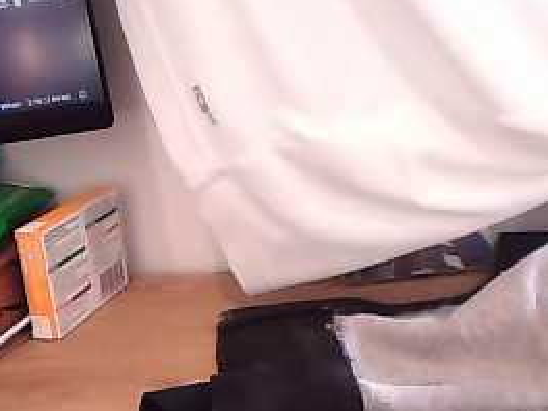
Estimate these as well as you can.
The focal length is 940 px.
<question>Depth of pixel 505,88 from the viewer?
A. 45.9 centimetres B. 275.1 centimetres C. 83.4 centimetres D. 151.4 centimetres</question>
<answer>A</answer>
<question>Pixel 492,34 — depth?
A. 45.5 centimetres B. 21.4 centimetres</question>
<answer>A</answer>
<question>Please give distance of pixel 194,113 from pixel 382,73.
A. 11.1 centimetres B. 6.9 centimetres</question>
<answer>A</answer>
<question>Guess how far pixel 466,171 is from the lens.
A. 29.8 centimetres B. 79.8 centimetres C. 48.8 centimetres D. 130.7 centimetres</question>
<answer>C</answer>
